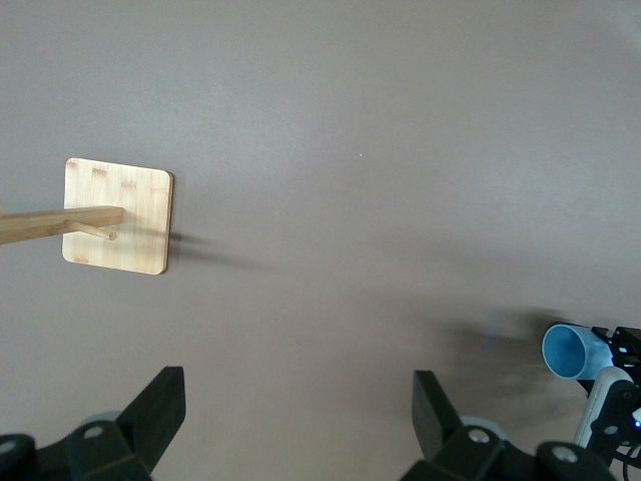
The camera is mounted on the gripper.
Tell me the distance between the camera and the point at (199, 82).
Approx. 561 millimetres.
Give me the range from the camera to the cup near (571, 351).
Approx. 529 millimetres.
How far back from the lens is the point at (578, 93)?
Approx. 546 millimetres.
distance the point at (496, 110) and the cup near (571, 351)
Approx. 352 millimetres.
Range to the point at (497, 416)?
Approx. 623 millimetres.
what is distance of the point at (197, 368) to the camera
Approx. 628 millimetres.
Estimate depth: the point at (88, 246).
Approx. 595 millimetres.
Can you tell how far the point at (496, 110) is from the camera?
Approx. 553 millimetres.
